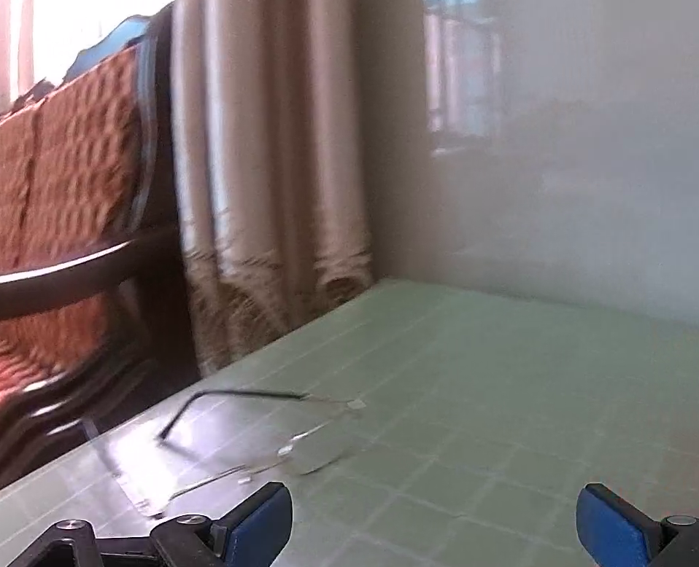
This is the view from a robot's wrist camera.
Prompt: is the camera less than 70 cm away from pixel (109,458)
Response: Yep

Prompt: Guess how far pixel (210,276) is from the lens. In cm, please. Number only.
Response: 59

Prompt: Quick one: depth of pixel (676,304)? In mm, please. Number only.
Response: 439

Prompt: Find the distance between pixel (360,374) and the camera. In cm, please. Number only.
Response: 38

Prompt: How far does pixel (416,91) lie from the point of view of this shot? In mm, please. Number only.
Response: 566

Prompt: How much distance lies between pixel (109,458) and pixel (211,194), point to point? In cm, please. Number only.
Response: 34

